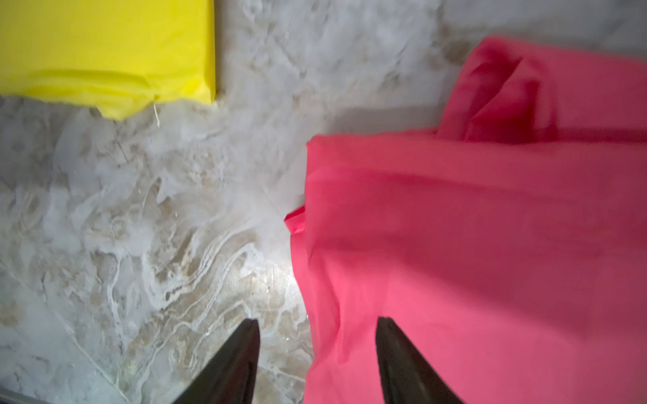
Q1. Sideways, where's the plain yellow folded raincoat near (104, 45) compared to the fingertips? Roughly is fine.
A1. left: 16 cm

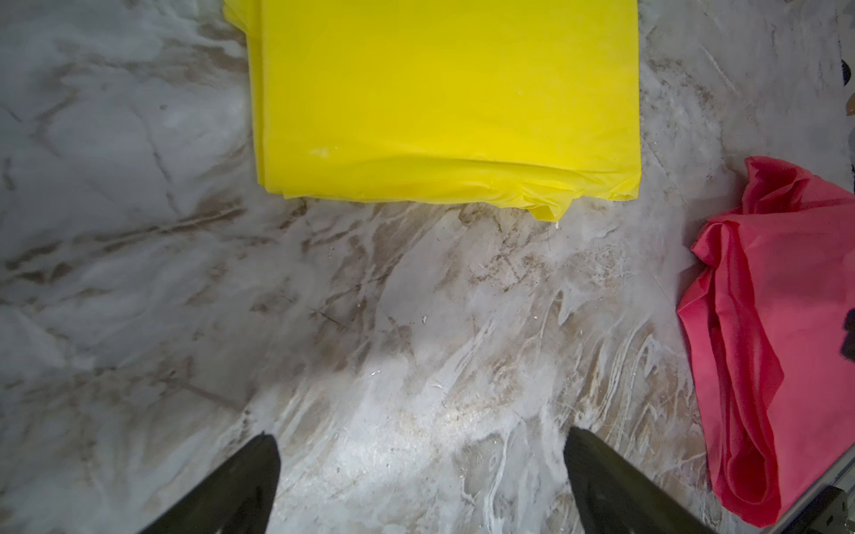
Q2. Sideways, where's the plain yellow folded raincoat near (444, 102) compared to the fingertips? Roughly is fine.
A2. right: 1 cm

